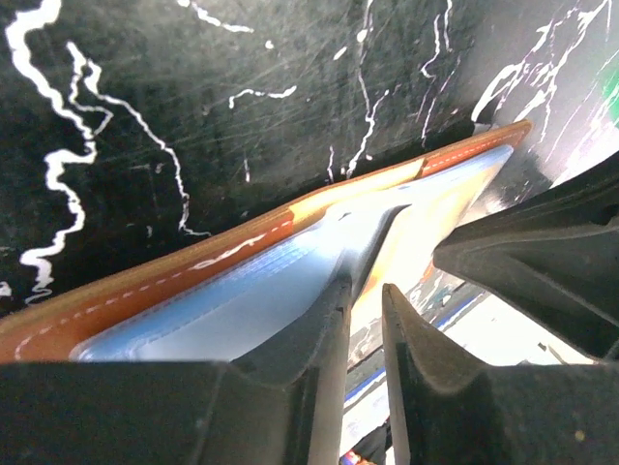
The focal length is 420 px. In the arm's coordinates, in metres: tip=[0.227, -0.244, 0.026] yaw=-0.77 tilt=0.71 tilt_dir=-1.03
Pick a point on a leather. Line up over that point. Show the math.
Leather: pixel (40, 333)
Spot straight below the gripper: (361, 284)
Error right in the picture: about -0.067 m
Error up in the picture: about 0.069 m (as if seen from straight overhead; perspective puts the point's pixel below the landing spot)
Picture right, in the arm's axes = (cos(yaw), sin(yaw)) = (cos(-0.77), sin(-0.77)) = (0.718, -0.696)
Picture up, in the arm's axes = (-sin(yaw), cos(yaw)) = (0.696, 0.718)
Move = error right * picture right + error up * picture up = -0.067 * (0.718, -0.696) + 0.069 * (0.696, 0.718) = (0.000, 0.096) m
Target = tip + move = (0.227, -0.244) + (0.000, 0.096) = (0.227, -0.148) m
Length of the move = sqrt(0.000^2 + 0.096^2) = 0.096 m
Lined up already (within 0.02 m)? 0.096 >= 0.02, so no
